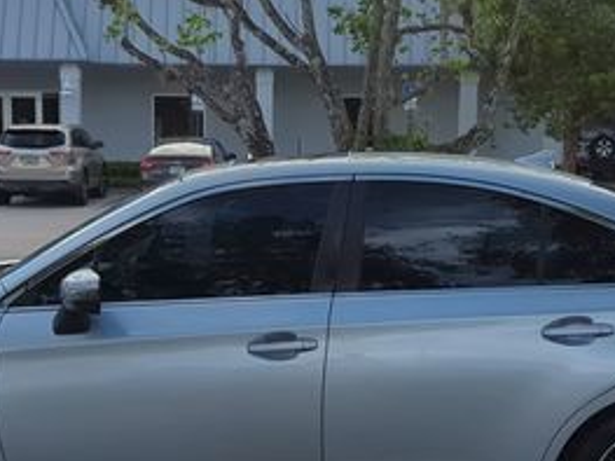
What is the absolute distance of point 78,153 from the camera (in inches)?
1031

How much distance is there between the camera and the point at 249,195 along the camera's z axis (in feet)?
15.2

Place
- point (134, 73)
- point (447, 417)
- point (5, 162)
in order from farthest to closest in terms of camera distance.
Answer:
point (134, 73)
point (5, 162)
point (447, 417)

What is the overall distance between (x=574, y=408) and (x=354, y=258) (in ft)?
3.18

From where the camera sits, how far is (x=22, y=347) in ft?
14.6

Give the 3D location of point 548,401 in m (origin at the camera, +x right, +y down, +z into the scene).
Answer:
(0.87, 0.61, 4.35)

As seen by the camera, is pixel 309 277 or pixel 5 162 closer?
pixel 309 277

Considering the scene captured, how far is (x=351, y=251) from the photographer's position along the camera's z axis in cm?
456

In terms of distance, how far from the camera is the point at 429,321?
14.4ft

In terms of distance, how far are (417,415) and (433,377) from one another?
149 mm

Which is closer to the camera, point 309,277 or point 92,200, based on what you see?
point 309,277

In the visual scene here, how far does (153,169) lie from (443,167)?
63.1 ft

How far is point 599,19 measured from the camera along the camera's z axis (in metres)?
22.7

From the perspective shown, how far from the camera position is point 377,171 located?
4.67m

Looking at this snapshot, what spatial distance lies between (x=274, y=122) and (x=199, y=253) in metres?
21.9

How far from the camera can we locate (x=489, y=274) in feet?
15.0

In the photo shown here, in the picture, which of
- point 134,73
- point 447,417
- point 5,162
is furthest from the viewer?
point 134,73

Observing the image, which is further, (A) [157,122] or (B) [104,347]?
(A) [157,122]

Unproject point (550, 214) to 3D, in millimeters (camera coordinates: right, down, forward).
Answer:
(916, -59, 4614)

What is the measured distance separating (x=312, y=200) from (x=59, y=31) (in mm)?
26113

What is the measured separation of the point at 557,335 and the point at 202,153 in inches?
831

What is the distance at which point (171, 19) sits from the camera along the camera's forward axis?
2471 cm

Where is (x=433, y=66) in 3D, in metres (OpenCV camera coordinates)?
(1.02, -1.31, 9.98)
